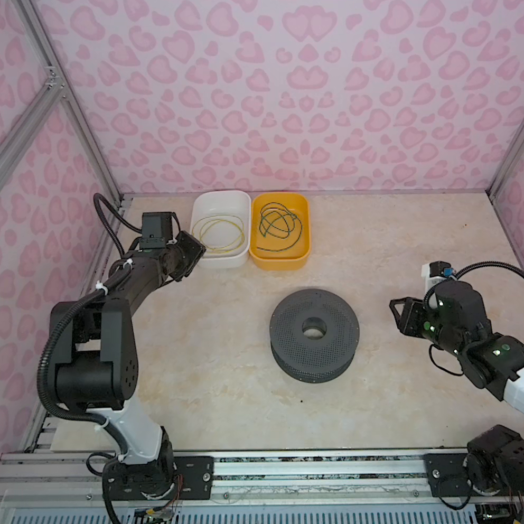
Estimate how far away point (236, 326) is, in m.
0.956
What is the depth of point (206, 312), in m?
0.979
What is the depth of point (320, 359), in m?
0.830
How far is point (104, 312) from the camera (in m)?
0.494
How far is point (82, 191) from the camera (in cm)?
109.0
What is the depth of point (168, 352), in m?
0.922
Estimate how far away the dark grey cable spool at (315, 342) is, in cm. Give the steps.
Real span ~ 17.9 cm
Edges: (315, 300), (315, 383)
Apparent span = 383 - 300 = 83 px
Focal length ~ 400 px
Depth = focal length * real span / apparent span = 400 * 17.9 / 83 = 86.3 cm
